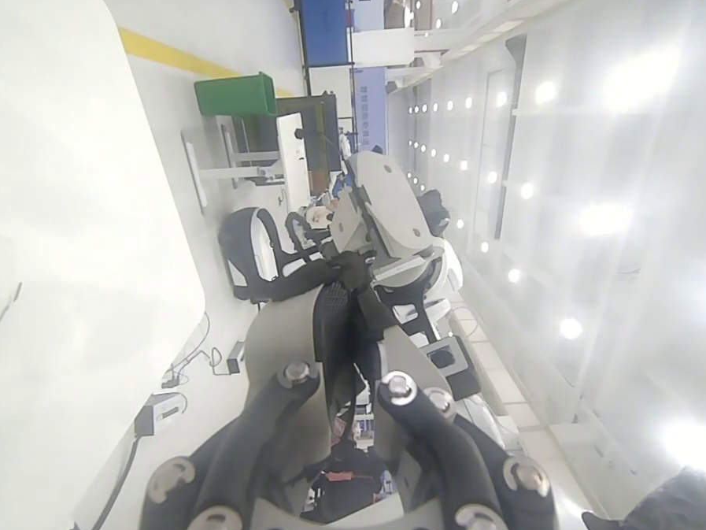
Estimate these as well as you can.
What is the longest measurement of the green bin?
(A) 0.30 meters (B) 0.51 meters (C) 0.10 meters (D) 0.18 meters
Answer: (B) 0.51 meters
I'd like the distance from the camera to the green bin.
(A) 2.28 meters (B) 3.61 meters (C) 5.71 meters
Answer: (A) 2.28 meters
